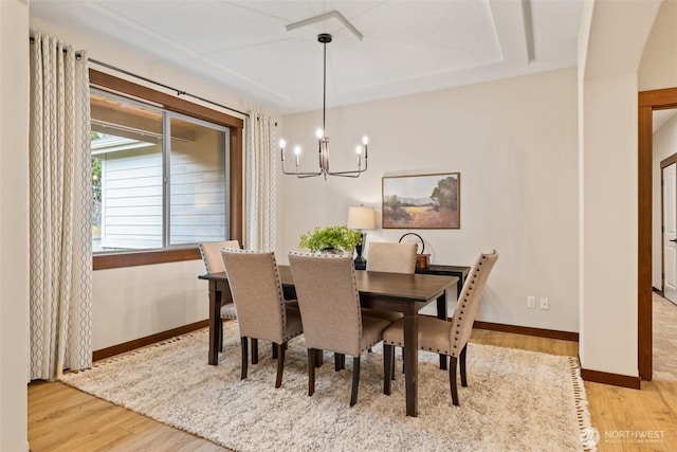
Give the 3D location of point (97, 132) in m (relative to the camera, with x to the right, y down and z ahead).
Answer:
(-2.19, -0.85, 3.59)

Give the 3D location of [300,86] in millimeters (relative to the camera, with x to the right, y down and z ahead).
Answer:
(-433, -1608, 4539)

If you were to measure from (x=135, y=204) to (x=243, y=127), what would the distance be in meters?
1.60

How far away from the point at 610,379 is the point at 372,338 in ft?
5.78

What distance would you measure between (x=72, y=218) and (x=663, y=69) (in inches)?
177

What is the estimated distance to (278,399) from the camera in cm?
258

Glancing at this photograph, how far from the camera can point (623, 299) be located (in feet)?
9.07

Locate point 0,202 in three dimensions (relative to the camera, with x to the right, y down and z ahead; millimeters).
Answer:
(-1577, -109, 1839)

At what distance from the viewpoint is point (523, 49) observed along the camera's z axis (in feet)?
11.3

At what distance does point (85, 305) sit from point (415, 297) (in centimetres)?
258

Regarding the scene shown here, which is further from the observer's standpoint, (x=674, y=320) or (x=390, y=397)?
(x=674, y=320)

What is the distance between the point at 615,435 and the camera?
2.13 meters

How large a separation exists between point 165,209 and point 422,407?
3.12 metres

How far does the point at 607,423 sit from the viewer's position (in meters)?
2.26

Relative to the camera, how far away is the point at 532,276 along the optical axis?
4.02 meters

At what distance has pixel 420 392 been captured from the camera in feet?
8.70

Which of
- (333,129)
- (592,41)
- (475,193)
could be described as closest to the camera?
(592,41)

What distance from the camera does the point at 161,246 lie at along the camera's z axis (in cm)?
407

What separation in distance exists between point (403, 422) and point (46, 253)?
2.73 meters

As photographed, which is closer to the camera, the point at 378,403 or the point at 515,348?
the point at 378,403

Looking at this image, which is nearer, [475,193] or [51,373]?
[51,373]

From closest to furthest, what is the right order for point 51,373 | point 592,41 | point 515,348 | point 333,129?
1. point 592,41
2. point 51,373
3. point 515,348
4. point 333,129

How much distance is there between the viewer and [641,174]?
2.84m
